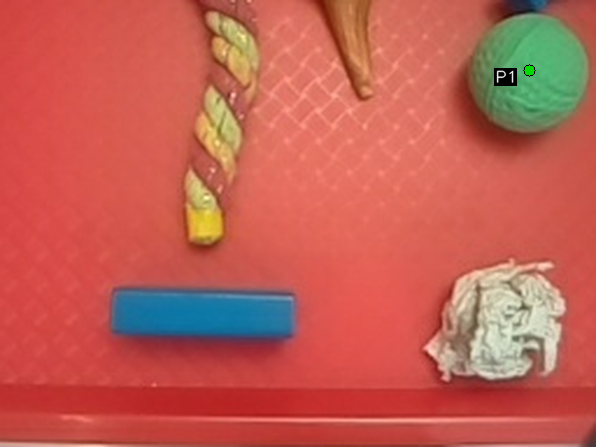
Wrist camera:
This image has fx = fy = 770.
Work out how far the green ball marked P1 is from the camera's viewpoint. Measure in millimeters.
262 millimetres.
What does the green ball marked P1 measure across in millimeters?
41 millimetres.
